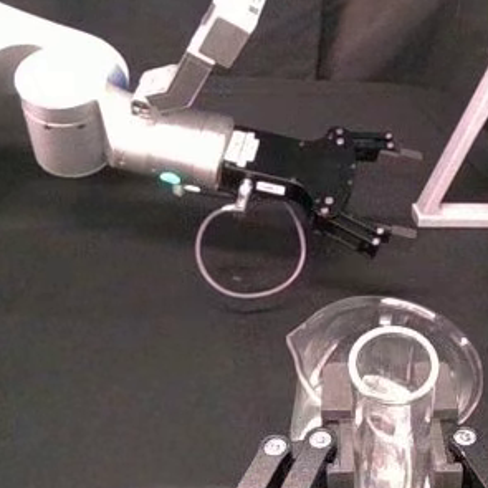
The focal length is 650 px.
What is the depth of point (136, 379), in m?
0.44
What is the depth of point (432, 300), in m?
0.56
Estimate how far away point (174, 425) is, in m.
0.42
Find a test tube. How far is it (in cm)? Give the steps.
Pixel: (394, 364)
Opposite edges: (354, 420), (430, 420)
Apparent size = 430 - 354 = 76 px
Real size: about 1.9 cm
Distance = focal length * real size / apparent size = 650 * 1.9 / 76 = 16.2 cm
